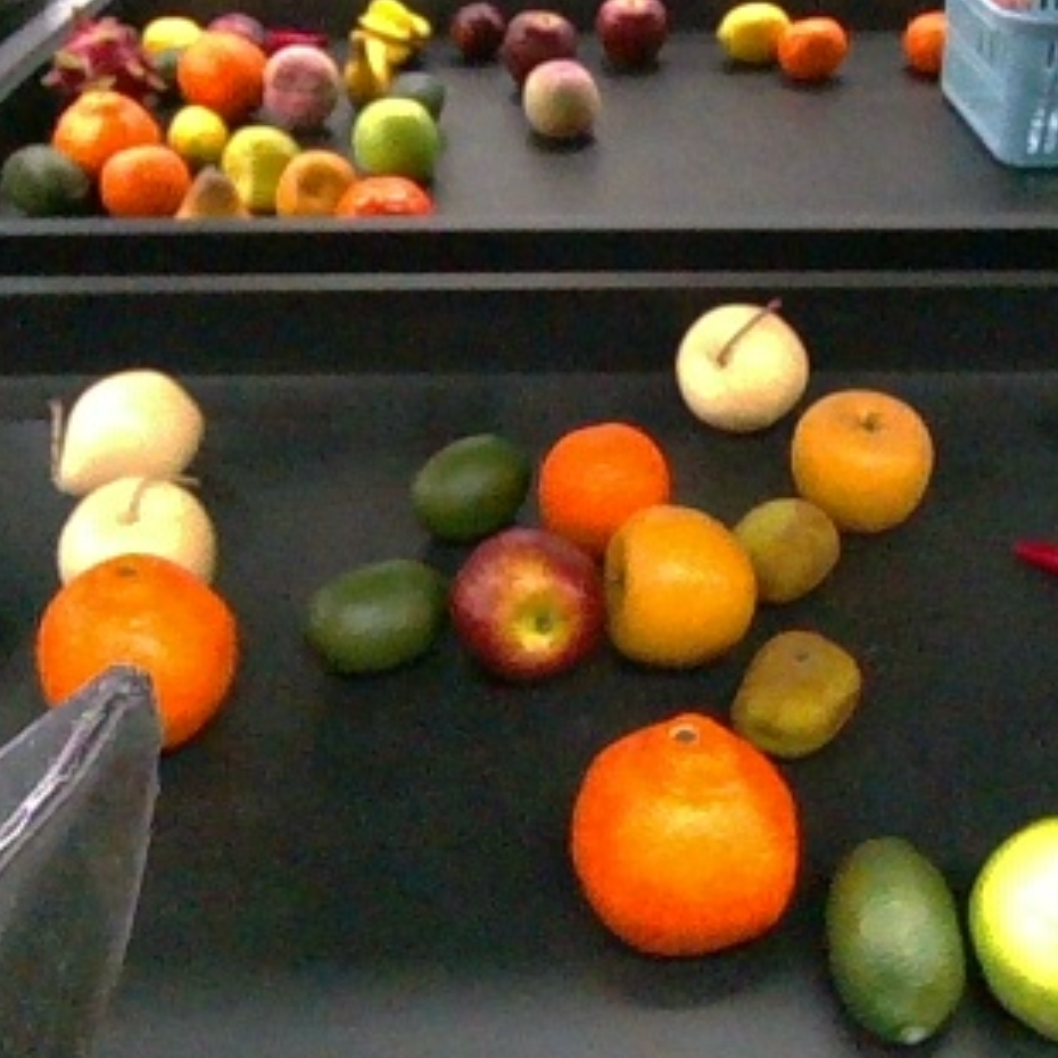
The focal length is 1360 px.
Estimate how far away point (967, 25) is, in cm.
142.3
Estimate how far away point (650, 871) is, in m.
0.543
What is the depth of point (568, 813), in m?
0.642
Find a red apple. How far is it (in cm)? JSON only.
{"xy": [527, 602], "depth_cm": 68.7}
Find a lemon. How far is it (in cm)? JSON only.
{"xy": [752, 25], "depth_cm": 160.5}
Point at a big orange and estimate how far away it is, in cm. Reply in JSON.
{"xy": [684, 834], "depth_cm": 54.3}
